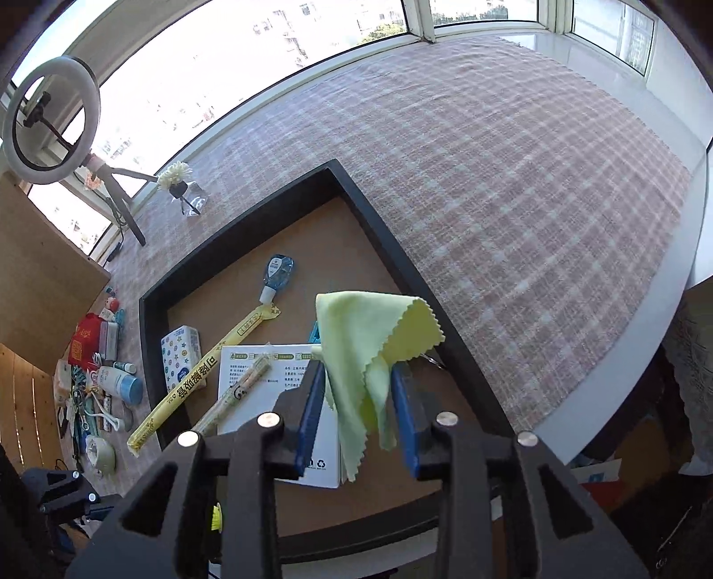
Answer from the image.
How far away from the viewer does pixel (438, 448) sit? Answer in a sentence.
From the viewpoint of this photo, pixel (438, 448) is 7.1 centimetres away.
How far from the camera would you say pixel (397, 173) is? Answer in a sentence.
From the viewpoint of this photo, pixel (397, 173) is 31.2 centimetres away.
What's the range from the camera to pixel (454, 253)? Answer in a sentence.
The depth of pixel (454, 253) is 26.0 centimetres.
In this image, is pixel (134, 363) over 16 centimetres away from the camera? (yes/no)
yes
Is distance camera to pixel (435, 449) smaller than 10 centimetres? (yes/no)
yes
